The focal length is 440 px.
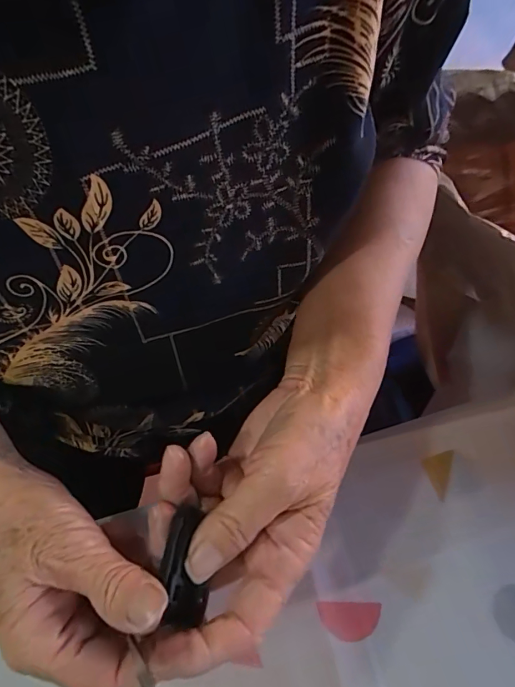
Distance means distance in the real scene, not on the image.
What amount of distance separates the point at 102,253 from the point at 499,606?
31.3 centimetres

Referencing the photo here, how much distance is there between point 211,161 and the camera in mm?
198

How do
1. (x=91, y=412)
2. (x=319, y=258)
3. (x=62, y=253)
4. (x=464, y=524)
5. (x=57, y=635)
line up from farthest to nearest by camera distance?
(x=91, y=412)
(x=464, y=524)
(x=319, y=258)
(x=62, y=253)
(x=57, y=635)

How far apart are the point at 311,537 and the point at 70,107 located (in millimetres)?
204

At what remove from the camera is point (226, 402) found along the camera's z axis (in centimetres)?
35.1

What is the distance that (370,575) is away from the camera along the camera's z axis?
0.899 ft

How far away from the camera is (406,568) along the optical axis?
0.915ft

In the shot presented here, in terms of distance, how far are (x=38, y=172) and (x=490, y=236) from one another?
0.997 ft

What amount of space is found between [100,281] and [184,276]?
4.5 centimetres

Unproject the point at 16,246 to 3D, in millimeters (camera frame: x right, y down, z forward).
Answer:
(-112, -45, 203)

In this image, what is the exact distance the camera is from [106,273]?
23.0cm

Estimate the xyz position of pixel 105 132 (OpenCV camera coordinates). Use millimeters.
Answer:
(-60, -83, 172)

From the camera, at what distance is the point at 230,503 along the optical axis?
0.197m

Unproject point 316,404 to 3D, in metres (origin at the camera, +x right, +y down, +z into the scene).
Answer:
(0.029, 0.030, 0.217)

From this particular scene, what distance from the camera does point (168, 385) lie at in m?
0.310

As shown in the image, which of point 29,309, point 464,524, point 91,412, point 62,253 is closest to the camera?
point 62,253

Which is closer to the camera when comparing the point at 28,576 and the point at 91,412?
the point at 28,576

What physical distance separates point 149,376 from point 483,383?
0.298 meters

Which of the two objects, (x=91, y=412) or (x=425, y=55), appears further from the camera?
(x=91, y=412)

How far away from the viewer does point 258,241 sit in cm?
24.3

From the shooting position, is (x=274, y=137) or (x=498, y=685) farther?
(x=498, y=685)

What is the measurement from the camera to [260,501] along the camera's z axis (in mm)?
192

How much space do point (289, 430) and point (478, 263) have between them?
0.252 metres
